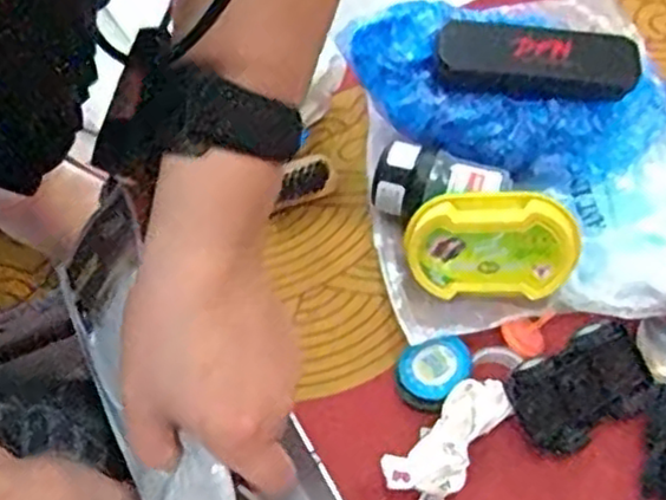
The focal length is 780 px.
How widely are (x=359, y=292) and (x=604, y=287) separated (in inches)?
6.92

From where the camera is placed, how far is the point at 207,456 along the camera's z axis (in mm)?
344

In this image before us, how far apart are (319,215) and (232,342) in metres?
0.313

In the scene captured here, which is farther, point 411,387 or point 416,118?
point 416,118

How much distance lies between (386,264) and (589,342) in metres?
0.152

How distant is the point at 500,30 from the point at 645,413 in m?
0.294

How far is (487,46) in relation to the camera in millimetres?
601

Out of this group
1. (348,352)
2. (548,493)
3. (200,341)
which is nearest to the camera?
(200,341)

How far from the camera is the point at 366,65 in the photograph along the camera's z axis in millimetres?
624

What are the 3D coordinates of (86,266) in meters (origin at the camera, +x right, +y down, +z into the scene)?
(-0.142, 0.010, 0.438)

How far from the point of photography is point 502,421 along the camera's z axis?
1.720 ft

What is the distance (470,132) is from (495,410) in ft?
0.700

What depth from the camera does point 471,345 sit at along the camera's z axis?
1.837ft

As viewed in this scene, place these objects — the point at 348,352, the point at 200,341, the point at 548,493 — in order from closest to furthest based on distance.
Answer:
the point at 200,341, the point at 548,493, the point at 348,352

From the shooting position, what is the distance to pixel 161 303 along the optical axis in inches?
13.09

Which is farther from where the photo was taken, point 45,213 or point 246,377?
point 45,213

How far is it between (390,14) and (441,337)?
25.0 centimetres

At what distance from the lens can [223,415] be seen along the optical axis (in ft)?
1.075

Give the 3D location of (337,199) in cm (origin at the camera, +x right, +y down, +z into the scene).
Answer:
(0.2, -4.0, 63.7)

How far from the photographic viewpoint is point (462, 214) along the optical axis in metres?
0.544

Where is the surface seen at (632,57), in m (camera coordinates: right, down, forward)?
(0.221, -0.142, 0.614)

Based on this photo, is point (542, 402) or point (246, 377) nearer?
point (246, 377)

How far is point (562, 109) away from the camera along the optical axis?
614mm
